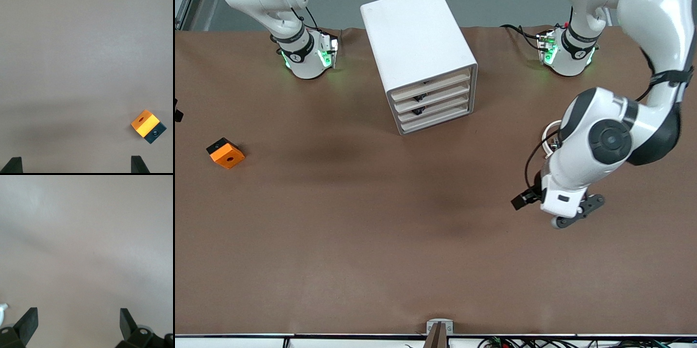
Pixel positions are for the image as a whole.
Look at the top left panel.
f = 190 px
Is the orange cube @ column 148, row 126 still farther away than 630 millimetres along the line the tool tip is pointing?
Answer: no
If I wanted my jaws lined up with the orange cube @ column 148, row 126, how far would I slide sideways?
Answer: Looks like 195 millimetres to the right.
